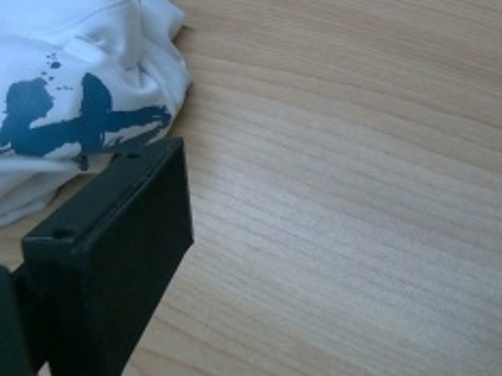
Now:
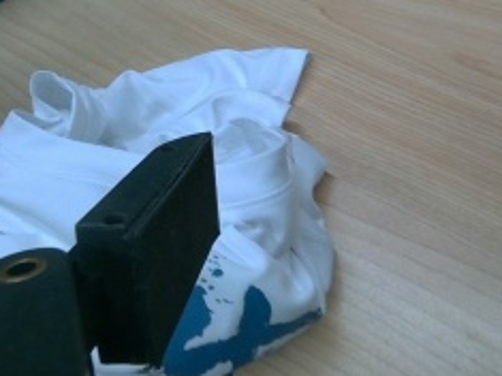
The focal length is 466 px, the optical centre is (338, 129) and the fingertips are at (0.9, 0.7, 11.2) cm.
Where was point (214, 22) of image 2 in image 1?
out of view
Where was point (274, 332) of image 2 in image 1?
[120, 122]
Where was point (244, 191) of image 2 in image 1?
[80, 6]
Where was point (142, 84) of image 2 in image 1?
out of view
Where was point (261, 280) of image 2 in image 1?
[97, 69]
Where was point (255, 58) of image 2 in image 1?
out of view
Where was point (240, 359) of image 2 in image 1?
[88, 143]
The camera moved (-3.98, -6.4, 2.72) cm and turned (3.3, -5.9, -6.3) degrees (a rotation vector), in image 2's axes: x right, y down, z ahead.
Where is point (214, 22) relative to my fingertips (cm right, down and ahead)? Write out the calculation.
Same point in image 1: out of view, so can't triangulate
Depth ≈ 29.5 cm
Right of the camera = (x - centre x) · depth / focal length = (214 - 338) · 29.5 / 466 = -7.8 cm
Down from the camera = (y - centre y) · depth / focal length = (22 - 129) · 29.5 / 466 = -6.8 cm
From the fingertips = (right, down, depth) - fingertips = (-7.8, -6.8, 29.5) - (0.9, 0.7, 11.2) = (-8.7, -7.5, 18.3) cm
Between the fingers? no
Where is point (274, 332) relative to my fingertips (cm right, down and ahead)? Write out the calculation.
Same point in image 1: (120, 122)
Lens distortion: small
With the camera's turn undone = (120, 122) rotated by (-3.3, 5.9, 6.3) degrees = (177, 128)
Parallax in y = 128 - 332 = -204 px
Pixels from centre = 128 - 129 = -1 px
Depth = (focal length · move down - pixels from centre · move ahead) / parallax = (466 · (-6.4) - (-1) · 2.72) / (-204) = (-2982.4 - (-2.72)) / (-204) = -2979.68 / (-204) = 14.6 cm
Right of the camera = (x - centre x) · depth / focal length = (274 - 338) · 14.6 / 466 = -2.0 cm
Down from the camera = (y - centre y) · depth / focal length = (332 - 129) · 14.6 / 466 = 6.4 cm
From the fingertips = (right, down, depth) - fingertips = (-2.0, 6.4, 14.6) - (0.9, 0.7, 11.2) = (-2.9, 5.7, 3.4) cm
Between the fingers? no
